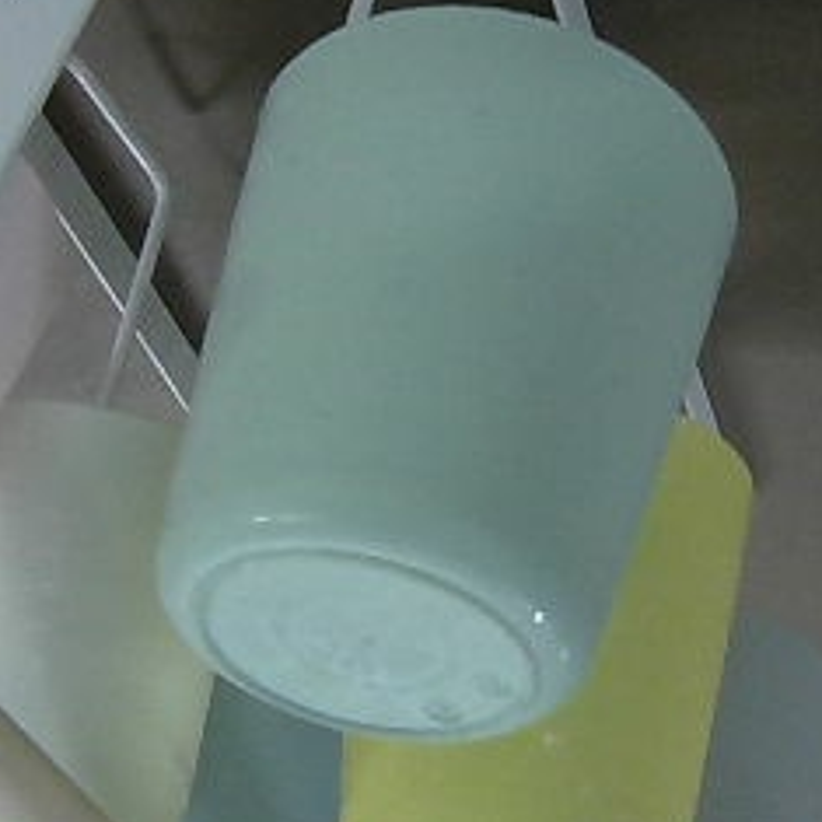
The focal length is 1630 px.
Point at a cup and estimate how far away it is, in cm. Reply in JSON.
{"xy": [484, 225], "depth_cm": 20.7}
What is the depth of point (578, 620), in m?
0.198
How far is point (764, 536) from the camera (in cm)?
44.3
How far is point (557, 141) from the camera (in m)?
0.217
